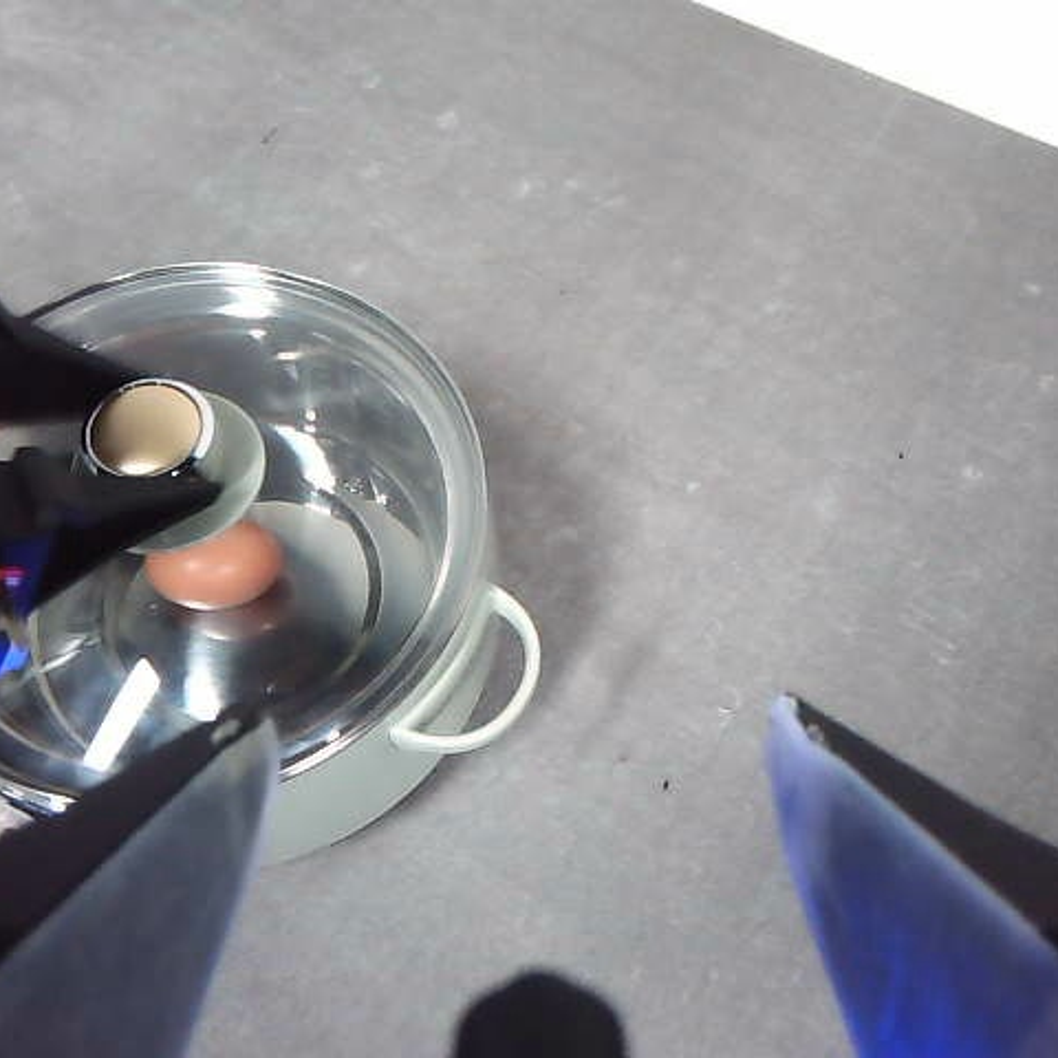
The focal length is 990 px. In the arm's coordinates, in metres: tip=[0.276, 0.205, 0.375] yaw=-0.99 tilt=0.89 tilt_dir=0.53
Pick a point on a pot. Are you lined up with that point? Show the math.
Pot: at (461, 704)
Spot straight below the gripper: (470, 985)
Gap right in the picture ≈ -0.008 m
Gap up in the picture ≈ 0.102 m
Picture right, in the arm's axes = (cos(yaw), sin(yaw)) = (cos(-0.99), sin(-0.99)) = (0.549, -0.836)
Picture up, in the arm's axes = (-sin(yaw), cos(yaw)) = (0.836, 0.549)
Move = gap right × picture right + gap up × picture up = -0.008 × (0.549, -0.836) + 0.102 × (0.836, 0.549) = (0.081, 0.063) m
New position = tip + move = (0.276, 0.205) + (0.081, 0.063) = (0.357, 0.268) m
Length of the move = √(0.081² + 0.063²) = 0.103 m
Lined up (within 0.02 m)? 0.103 ≥ 0.02, so no
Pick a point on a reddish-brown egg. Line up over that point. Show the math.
Reddish-brown egg: at (212, 567)
Spot straight below the gripper: (470, 985)
Gap right in the picture ≈ -0.121 m
Gap up in the picture ≈ 0.161 m
Picture right, in the arm's axes = (cos(yaw), sin(yaw)) = (cos(-0.99), sin(-0.99)) = (0.549, -0.836)
Picture up, in the arm's axes = (-sin(yaw), cos(yaw)) = (0.836, 0.549)
Move = gap right × picture right + gap up × picture up = -0.121 × (0.549, -0.836) + 0.161 × (0.836, 0.549) = (0.068, 0.190) m
New position = tip + move = (0.276, 0.205) + (0.068, 0.190) = (0.344, 0.395) m
Length of the move = √(0.068² + 0.190²) = 0.202 m
Already lined up (within 0.02 m)? 0.202 ≥ 0.02, so no
